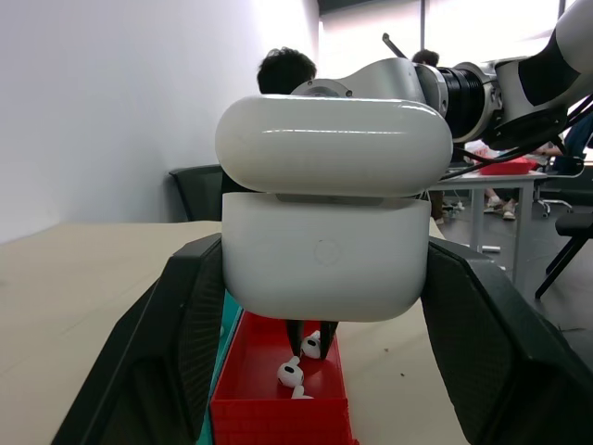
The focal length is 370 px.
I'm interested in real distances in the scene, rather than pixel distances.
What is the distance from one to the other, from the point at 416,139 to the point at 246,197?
4.0 cm

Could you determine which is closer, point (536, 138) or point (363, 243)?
point (363, 243)

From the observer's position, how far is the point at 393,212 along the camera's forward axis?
0.084 metres

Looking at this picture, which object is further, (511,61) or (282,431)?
(511,61)

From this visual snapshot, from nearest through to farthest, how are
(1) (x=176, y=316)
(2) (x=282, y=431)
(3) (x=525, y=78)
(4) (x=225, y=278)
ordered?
(1) (x=176, y=316) → (4) (x=225, y=278) → (2) (x=282, y=431) → (3) (x=525, y=78)

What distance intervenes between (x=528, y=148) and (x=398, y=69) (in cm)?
17.5

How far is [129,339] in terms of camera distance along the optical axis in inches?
2.42

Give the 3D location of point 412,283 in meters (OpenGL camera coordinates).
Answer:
(0.027, -0.013, -0.083)

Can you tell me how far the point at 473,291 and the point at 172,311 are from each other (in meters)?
0.055

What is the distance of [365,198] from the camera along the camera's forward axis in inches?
3.34

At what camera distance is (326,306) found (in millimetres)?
86

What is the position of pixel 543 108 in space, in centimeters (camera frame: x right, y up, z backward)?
(20.3, 9.6, -29.2)

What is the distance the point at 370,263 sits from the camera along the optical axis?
0.083m

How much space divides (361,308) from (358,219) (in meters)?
0.021

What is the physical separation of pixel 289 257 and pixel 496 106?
0.305 m

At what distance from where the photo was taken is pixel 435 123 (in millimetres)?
76

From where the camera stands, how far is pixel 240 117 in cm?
7.8

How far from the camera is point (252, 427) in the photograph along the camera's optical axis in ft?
0.714

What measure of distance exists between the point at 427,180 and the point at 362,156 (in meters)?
0.015

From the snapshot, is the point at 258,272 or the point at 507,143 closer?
the point at 258,272

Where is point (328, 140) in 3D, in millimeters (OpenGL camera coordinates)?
(7, 18, -76)

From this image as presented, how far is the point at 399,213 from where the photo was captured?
8.4cm

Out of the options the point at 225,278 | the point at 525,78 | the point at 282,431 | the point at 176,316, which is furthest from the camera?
the point at 525,78
